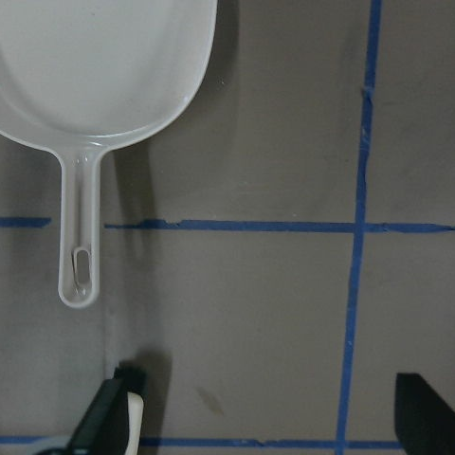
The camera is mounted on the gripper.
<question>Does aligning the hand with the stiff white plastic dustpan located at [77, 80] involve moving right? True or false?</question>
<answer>False</answer>
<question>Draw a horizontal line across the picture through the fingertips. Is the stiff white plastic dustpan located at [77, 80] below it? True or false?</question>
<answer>False.</answer>
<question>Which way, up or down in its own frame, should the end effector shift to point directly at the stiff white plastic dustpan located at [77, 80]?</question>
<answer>Up.</answer>
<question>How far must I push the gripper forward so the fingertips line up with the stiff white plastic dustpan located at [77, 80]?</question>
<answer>11.3 inches forward.</answer>
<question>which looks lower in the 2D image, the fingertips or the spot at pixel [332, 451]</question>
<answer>The spot at pixel [332, 451].</answer>
